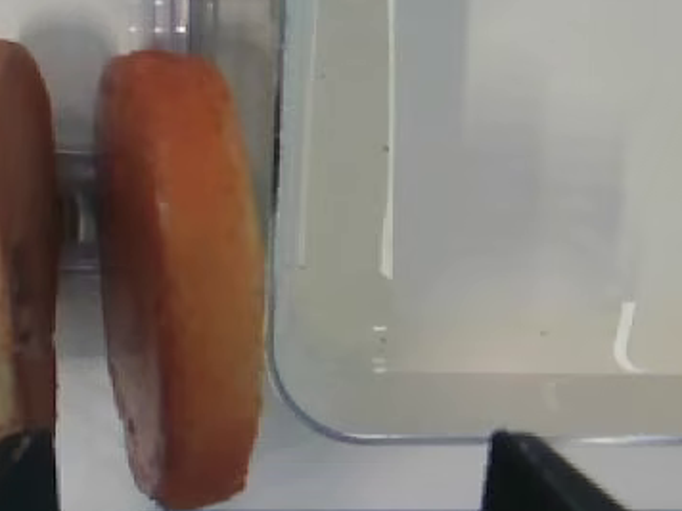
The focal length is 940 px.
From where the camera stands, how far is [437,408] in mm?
264

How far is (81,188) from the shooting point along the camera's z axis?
23.6 centimetres

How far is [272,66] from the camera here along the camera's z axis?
0.242m

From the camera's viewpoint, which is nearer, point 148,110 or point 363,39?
point 148,110

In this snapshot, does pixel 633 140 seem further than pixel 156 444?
Yes

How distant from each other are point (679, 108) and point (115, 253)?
16.1 cm

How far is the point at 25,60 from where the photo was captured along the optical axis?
7.26 inches

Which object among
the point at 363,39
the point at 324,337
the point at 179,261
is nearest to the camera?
the point at 179,261

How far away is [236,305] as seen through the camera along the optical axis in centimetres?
15.6

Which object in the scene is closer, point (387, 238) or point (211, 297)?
point (211, 297)

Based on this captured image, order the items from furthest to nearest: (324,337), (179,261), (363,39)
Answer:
(324,337) → (363,39) → (179,261)

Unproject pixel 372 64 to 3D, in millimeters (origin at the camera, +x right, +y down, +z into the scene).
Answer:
(8, -50, 248)

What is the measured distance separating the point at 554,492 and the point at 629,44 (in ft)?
0.613

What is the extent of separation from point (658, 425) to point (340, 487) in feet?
0.303

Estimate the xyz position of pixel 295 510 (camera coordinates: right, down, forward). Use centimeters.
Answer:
(-1.4, 7.7, 28.5)

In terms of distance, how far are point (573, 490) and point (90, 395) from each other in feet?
0.603

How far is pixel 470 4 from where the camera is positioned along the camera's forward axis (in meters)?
0.248

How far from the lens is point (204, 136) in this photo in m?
0.161

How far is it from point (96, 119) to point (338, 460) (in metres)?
0.127

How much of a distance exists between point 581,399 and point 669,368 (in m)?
0.032

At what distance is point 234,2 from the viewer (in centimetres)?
23.6

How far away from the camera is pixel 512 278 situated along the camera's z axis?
0.894 feet

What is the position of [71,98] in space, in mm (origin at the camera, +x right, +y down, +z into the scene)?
(-69, -40, 236)
